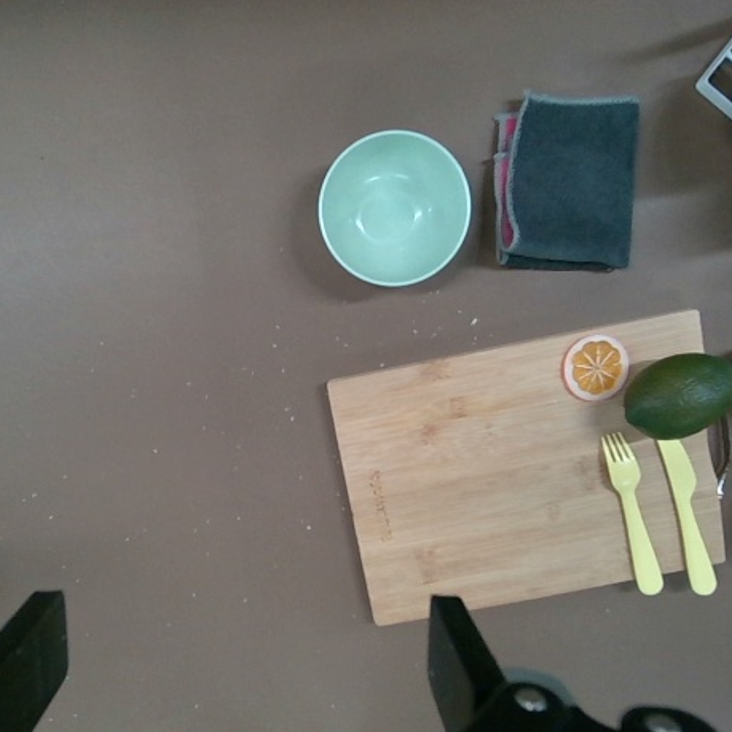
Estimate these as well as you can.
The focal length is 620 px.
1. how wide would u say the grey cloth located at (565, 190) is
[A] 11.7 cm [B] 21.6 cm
A
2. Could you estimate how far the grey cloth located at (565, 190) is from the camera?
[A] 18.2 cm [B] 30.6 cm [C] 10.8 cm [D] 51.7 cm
D
